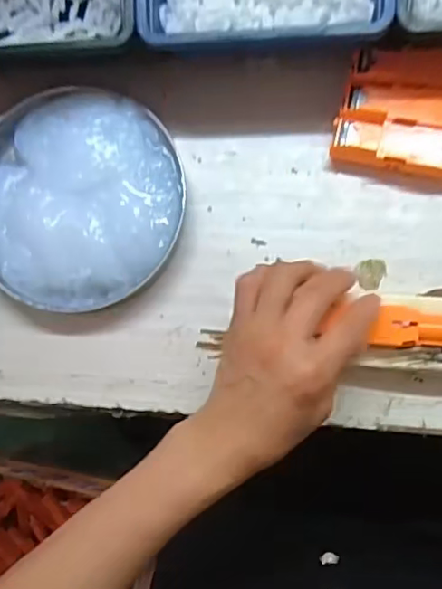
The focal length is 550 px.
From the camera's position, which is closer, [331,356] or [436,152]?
[331,356]

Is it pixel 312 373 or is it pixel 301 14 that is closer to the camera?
pixel 312 373

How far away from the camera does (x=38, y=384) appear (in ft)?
1.209

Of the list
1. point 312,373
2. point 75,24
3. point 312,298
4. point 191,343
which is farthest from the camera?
point 75,24

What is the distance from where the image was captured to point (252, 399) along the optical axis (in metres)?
0.277

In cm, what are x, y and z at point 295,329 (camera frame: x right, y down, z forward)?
(3.9, 2.0, 28.3)

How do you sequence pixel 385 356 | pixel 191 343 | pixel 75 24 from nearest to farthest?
pixel 385 356
pixel 191 343
pixel 75 24

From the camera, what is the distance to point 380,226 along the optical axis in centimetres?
37.1

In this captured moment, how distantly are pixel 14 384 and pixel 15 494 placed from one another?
49.7 cm

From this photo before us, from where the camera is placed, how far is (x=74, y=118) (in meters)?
0.386

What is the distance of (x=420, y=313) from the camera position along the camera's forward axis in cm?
32.7

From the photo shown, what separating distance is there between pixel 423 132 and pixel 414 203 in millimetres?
41

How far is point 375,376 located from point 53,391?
0.703 feet

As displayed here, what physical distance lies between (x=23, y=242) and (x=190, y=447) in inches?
6.95

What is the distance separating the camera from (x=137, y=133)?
1.244ft

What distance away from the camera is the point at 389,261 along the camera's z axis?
36.5 cm

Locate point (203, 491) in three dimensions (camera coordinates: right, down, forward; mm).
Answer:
(-10, 109, 283)

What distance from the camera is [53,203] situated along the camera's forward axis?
0.370 metres

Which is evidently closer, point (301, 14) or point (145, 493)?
point (145, 493)

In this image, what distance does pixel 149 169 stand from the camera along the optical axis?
375 mm

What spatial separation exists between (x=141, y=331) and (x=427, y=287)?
0.620 ft

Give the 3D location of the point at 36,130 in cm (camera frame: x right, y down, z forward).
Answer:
(-12.1, -10.2, 39.2)

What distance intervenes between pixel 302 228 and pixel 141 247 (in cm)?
10.6
